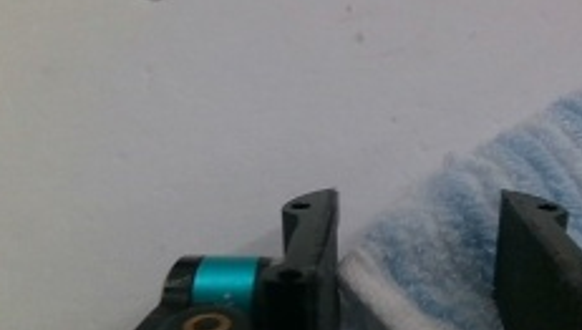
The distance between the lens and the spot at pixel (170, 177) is 124 millimeters.
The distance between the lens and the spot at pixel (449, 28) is 153 millimeters.
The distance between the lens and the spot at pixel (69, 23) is 155 millimeters.
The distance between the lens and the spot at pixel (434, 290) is 87 millimeters.
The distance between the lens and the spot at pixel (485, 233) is 94 millimeters.
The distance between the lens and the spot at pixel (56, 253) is 113 millimeters.
